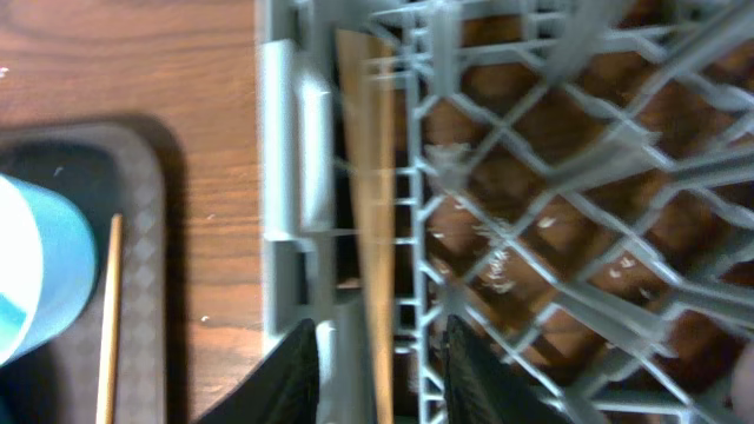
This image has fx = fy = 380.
What's the left-right separation from the fingertips to the brown tray @ 90,160 (m)?
left: 0.191 m
gripper pushed 0.3 m where it points... still short of the brown tray @ 90,160? Return a boolean.
false
Please tell me if, in the camera image, the end effector must shift up or down to be aimed at the dishwasher rack @ 297,186.
up
Is the wooden chopstick @ 111,316 sitting left or right of the fingertips?
left
Question for the scene: gripper goes 0.2 m ahead in its facing direction — is the wooden chopstick @ 111,316 still beyond it? Return a boolean.
false
